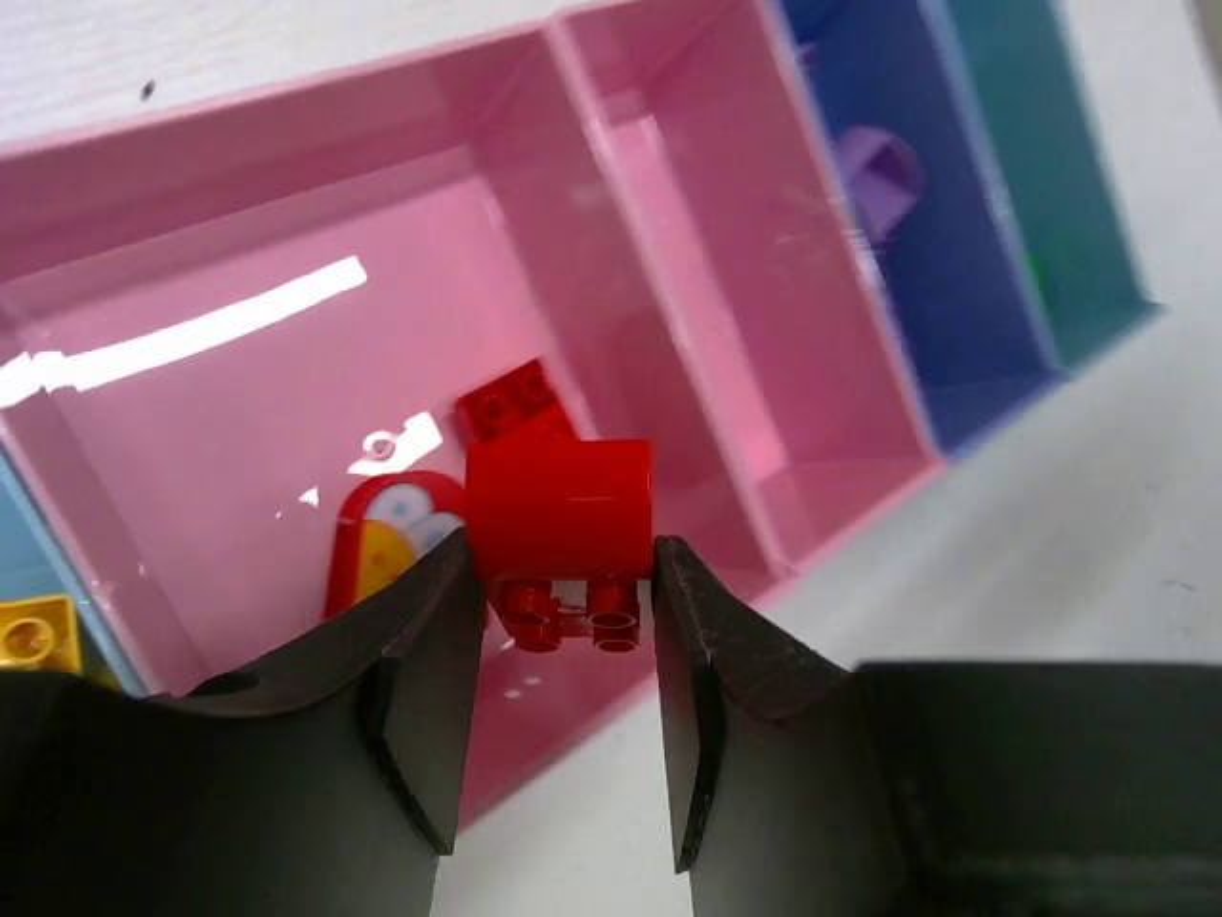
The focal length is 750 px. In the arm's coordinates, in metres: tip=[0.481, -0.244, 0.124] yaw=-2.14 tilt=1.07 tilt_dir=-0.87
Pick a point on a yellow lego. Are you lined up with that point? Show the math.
Yellow lego: pixel (41, 639)
Going straight down, the gripper lands at: (569, 550)
Offset right in the picture ≈ -0.095 m
Offset up in the picture ≈ -0.019 m
Picture right, in the arm's axes = (cos(yaw), sin(yaw)) = (cos(-2.14), sin(-2.14)) = (-0.539, -0.842)
Picture up, in the arm's axes = (-sin(yaw), cos(yaw)) = (0.842, -0.539)
Move = offset right × picture right + offset up × picture up = -0.095 × (-0.539, -0.842) + (-0.019) × (0.842, -0.539) = (0.035, 0.090) m
Target = tip + move = (0.481, -0.244) + (0.035, 0.090) = (0.516, -0.154) m
Distance to move = √(0.035² + 0.090²) = 0.097 m
Lined up (within 0.02 m)? 0.097 ≥ 0.02, so no
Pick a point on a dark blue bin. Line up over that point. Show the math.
Dark blue bin: pixel (965, 300)
Going straight down, the gripper lands at: (569, 550)
Offset right in the picture ≈ 0.195 m
Offset up in the picture ≈ 0.096 m
Picture right, in the arm's axes = (cos(yaw), sin(yaw)) = (cos(-2.14), sin(-2.14)) = (-0.539, -0.842)
Picture up, in the arm's axes = (-sin(yaw), cos(yaw)) = (0.842, -0.539)
Move = offset right × picture right + offset up × picture up = 0.195 × (-0.539, -0.842) + 0.096 × (0.842, -0.539) = (-0.024, -0.216) m
Target = tip + move = (0.481, -0.244) + (-0.024, -0.216) = (0.457, -0.460) m
Distance to move = √((-0.024)² + (-0.216)²) = 0.217 m
Lined up before moving (within 0.02 m)? 0.217 ≥ 0.02, so no
